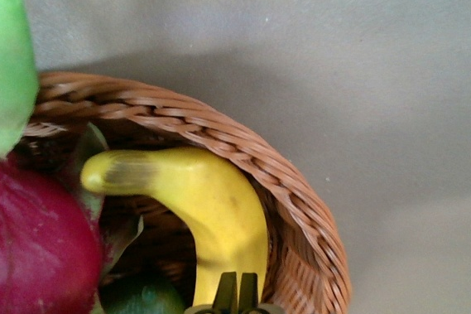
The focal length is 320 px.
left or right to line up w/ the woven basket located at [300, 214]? right
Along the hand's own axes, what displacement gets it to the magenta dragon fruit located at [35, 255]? left 76 millimetres, up 33 millimetres and back 38 millimetres
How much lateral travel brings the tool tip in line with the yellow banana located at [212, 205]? left 11 millimetres
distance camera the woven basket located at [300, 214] 144 millimetres
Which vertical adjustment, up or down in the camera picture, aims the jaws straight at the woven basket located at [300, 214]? up
